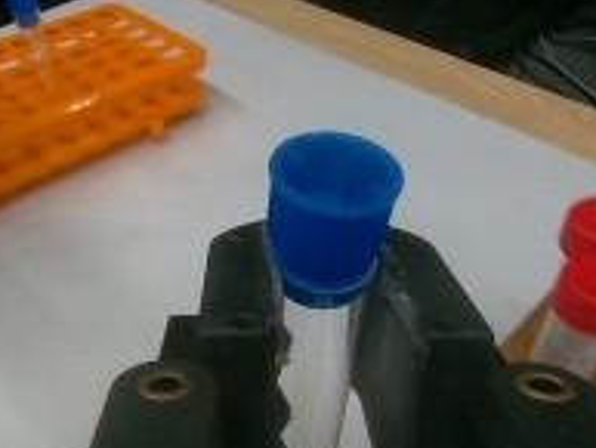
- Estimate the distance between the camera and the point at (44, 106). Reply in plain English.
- The image puts the point at (44, 106) at a depth of 400 millimetres.
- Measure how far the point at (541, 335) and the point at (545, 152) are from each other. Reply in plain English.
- The distance from the point at (541, 335) to the point at (545, 152) is 280 millimetres.
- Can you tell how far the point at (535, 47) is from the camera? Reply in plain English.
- Measured from the camera, the point at (535, 47) is 1930 millimetres away.
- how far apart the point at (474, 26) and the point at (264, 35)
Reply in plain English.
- The real-world distance between the point at (474, 26) and the point at (264, 35) is approximately 1230 millimetres.
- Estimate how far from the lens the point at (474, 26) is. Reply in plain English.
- In camera coordinates, the point at (474, 26) has a depth of 1676 millimetres.
